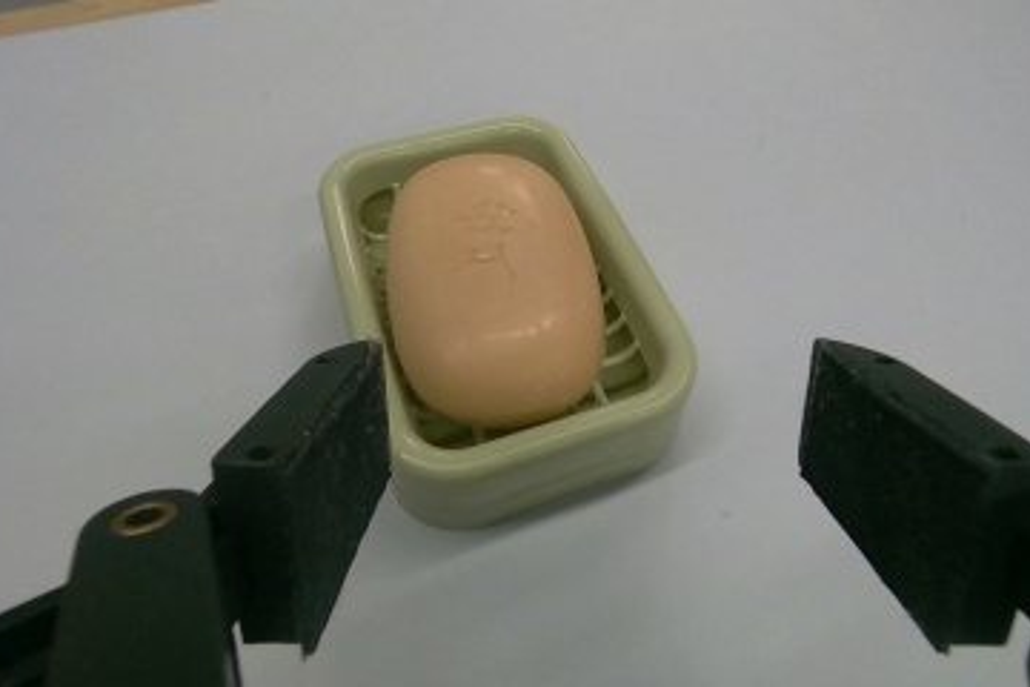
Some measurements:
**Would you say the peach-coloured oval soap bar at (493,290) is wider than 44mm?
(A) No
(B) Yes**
B

